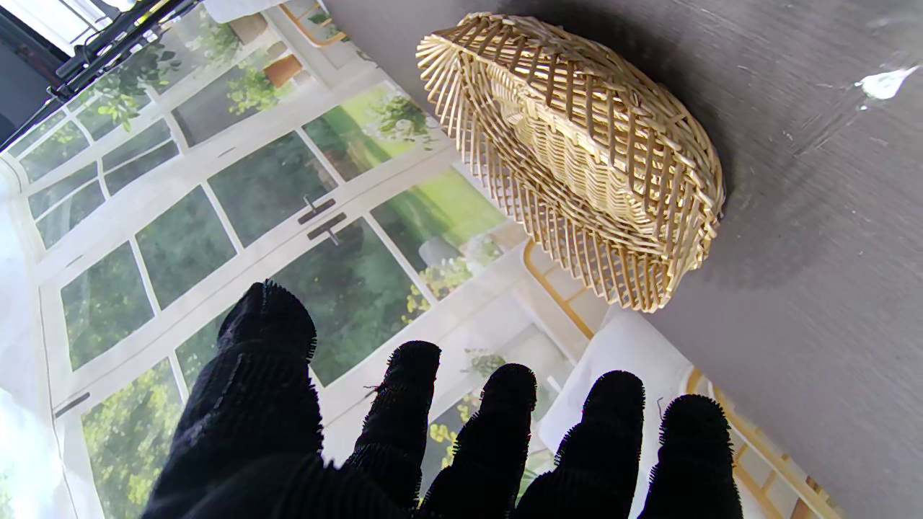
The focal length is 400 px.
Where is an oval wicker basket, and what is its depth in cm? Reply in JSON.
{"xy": [577, 158], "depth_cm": 35.9}
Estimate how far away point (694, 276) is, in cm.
34.1
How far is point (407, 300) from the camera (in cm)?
61.7
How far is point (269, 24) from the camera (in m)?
0.956
